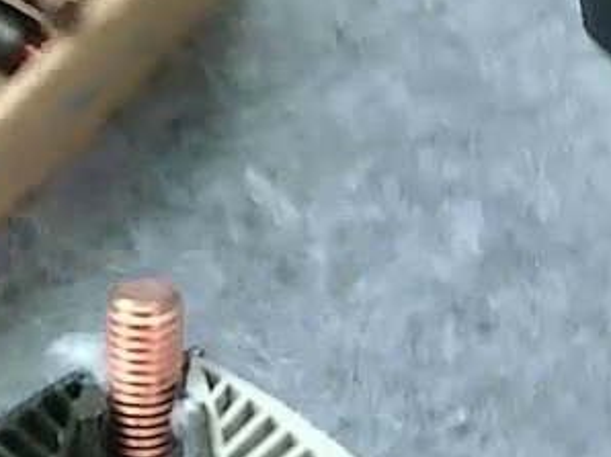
farther-by the surface at column 255, row 1 vs the surface at column 134, row 367 - 5.9 inches
estimated depth of the surface at column 419, row 97 - 10.3 inches
camera range to the surface at column 343, row 412 - 9.8 inches
distance the surface at column 310, row 412 to the surface at column 255, row 1 - 4.6 inches
the surface at column 238, row 37 depth (from camera) - 10.4 inches
measured depth of the surface at column 310, row 412 - 9.8 inches
